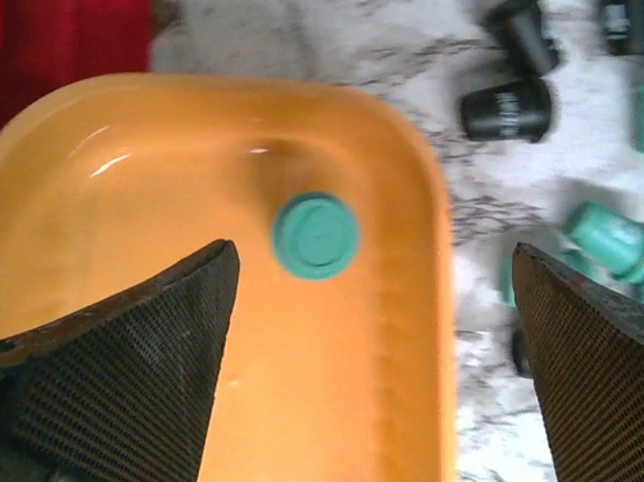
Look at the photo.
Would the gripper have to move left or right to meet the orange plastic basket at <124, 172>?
Left
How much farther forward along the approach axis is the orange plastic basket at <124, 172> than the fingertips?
7.4 cm
